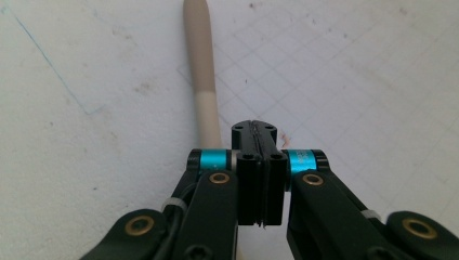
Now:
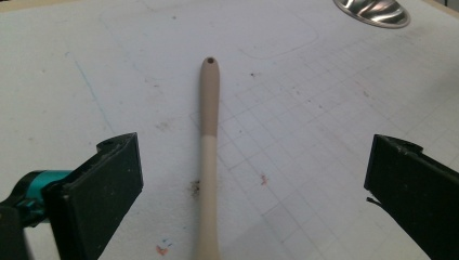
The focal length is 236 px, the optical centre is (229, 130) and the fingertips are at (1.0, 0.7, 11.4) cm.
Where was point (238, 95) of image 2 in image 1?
[237, 35]
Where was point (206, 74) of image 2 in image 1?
[189, 14]
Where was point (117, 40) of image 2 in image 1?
out of view
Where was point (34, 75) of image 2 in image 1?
out of view
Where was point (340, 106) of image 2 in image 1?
[371, 32]
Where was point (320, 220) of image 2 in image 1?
[365, 182]
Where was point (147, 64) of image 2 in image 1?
[113, 10]
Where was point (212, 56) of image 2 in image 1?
out of view
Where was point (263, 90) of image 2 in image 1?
[268, 24]
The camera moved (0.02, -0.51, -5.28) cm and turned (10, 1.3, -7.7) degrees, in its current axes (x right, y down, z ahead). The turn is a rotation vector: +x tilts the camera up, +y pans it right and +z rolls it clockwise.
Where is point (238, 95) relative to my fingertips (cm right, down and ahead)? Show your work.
Match in image 1: (237, 35)
Lens distortion: small, but there's too little parallax to triangulate reliably
Depth by eye ≈ 26.3 cm
Right of the camera = (x − centre x) × depth / focal length = (238 − 229) × 26.3 / 236 = 1.0 cm
Down from the camera = (y − centre y) × depth / focal length = (95 − 130) × 26.3 / 236 = -3.9 cm
Offset = (right, down, depth) − fingertips = (1.0, -3.9, 26.3) − (1.0, 0.7, 11.4) = (0.0, -4.6, 14.9) cm
Would closing now pinch that exact spot? no
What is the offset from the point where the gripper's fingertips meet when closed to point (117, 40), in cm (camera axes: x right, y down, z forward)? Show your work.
Match in image 1: out of view, so can't triangulate
Depth by eye ≈ 29.4 cm
Right of the camera = (x − centre x) × depth / focal length = (117 − 229) × 29.4 / 236 = -14.0 cm
Down from the camera = (y − centre y) × depth / focal length = (40 − 130) × 29.4 / 236 = -11.2 cm
Offset = (right, down, depth) − fingertips = (-14.0, -11.2, 29.4) − (1.0, 0.7, 11.4) = (-15.0, -11.9, 18.0) cm
Would closing now pinch that exact spot? no
